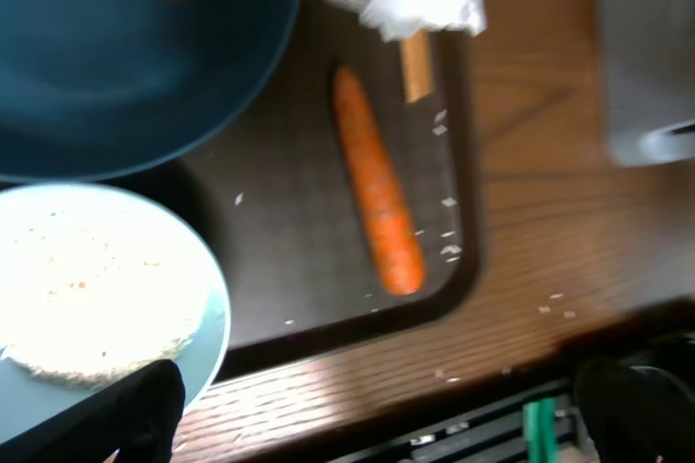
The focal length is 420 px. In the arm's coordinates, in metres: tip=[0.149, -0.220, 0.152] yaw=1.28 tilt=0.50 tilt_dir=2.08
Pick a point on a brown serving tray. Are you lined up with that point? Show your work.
Brown serving tray: at (256, 188)
Going straight down, the gripper lands at: (281, 263)
Offset right in the image ≈ -0.013 m
Offset up in the image ≈ 0.043 m
Image right, in the arm's axes = (cos(yaw), sin(yaw)) = (cos(1.28), sin(1.28)) = (0.287, 0.958)
Image up, in the arm's axes = (-sin(yaw), cos(yaw)) = (-0.958, 0.287)
Move = offset right × image right + offset up × image up = -0.013 × (0.287, 0.958) + 0.043 × (-0.958, 0.287) = (-0.045, 0.000) m
New position = tip + move = (0.149, -0.220) + (-0.045, 0.000) = (0.104, -0.220) m
Length of the move = √((-0.045)² + 0.000²) = 0.045 m
Lined up (within 0.02 m)? 0.045 ≥ 0.02, so no
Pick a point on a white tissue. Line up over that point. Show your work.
White tissue: at (462, 18)
Going straight down, the gripper lands at: (281, 263)
Offset right in the image ≈ 0.094 m
Offset up in the image ≈ 0.137 m
Image right, in the arm's axes = (cos(yaw), sin(yaw)) = (cos(1.28), sin(1.28)) = (0.287, 0.958)
Image up, in the arm's axes = (-sin(yaw), cos(yaw)) = (-0.958, 0.287)
Move = offset right × image right + offset up × image up = 0.094 × (0.287, 0.958) + 0.137 × (-0.958, 0.287) = (-0.104, 0.129) m
New position = tip + move = (0.149, -0.220) + (-0.104, 0.129) = (0.045, -0.091) m
Length of the move = √((-0.104)² + 0.129²) = 0.166 m
Already lined up (within 0.02 m)? 0.166 ≥ 0.02, so no
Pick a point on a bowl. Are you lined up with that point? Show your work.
Bowl: at (13, 400)
Going straight down, the gripper lands at: (281, 263)
Offset right in the image ≈ -0.124 m
Offset up in the image ≈ -0.055 m
Image right, in the arm's axes = (cos(yaw), sin(yaw)) = (cos(1.28), sin(1.28)) = (0.287, 0.958)
Image up, in the arm's axes = (-sin(yaw), cos(yaw)) = (-0.958, 0.287)
Move = offset right × image right + offset up × image up = -0.124 × (0.287, 0.958) + (-0.055) × (-0.958, 0.287) = (0.017, -0.135) m
New position = tip + move = (0.149, -0.220) + (0.017, -0.135) = (0.166, -0.355) m
Length of the move = √(0.017² + (-0.135)²) = 0.136 m
Lined up (within 0.02 m)? 0.136 ≥ 0.02, so no
